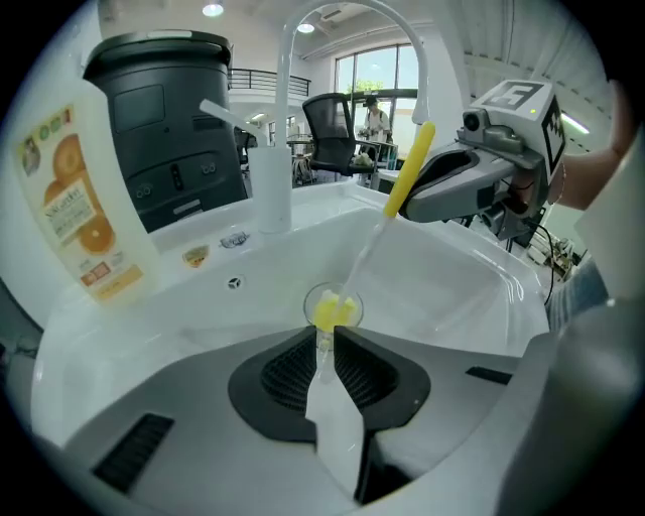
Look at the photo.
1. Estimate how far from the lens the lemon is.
not in the image
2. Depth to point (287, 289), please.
roughly 253mm
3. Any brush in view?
yes
